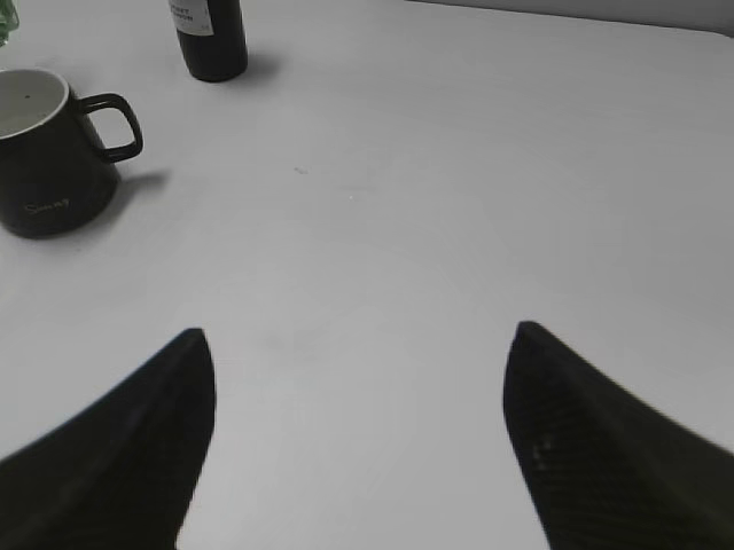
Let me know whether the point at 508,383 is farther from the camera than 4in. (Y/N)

Y

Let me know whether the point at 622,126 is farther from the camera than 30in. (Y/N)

N

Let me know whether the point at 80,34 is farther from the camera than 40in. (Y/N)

N

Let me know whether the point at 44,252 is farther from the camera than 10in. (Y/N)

Y

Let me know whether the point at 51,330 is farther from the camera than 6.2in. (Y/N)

Y

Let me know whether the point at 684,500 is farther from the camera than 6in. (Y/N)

N

